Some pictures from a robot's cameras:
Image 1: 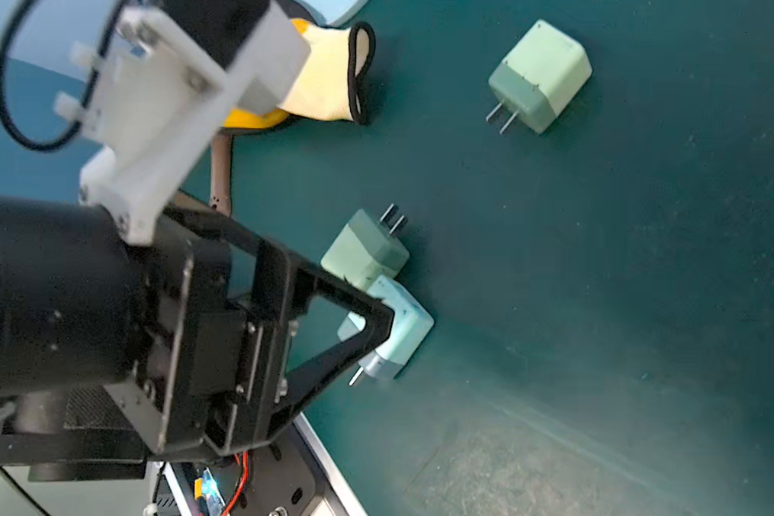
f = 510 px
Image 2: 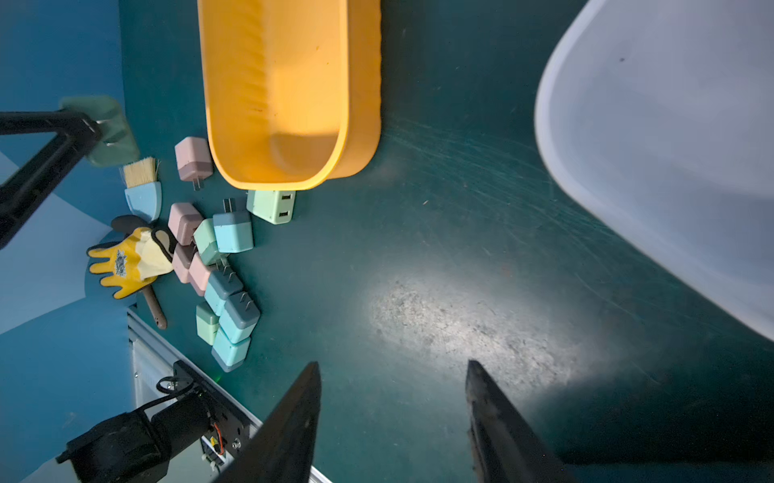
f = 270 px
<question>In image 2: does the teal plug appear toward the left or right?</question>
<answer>Left</answer>
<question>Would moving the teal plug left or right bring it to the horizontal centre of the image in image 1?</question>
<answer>Left</answer>
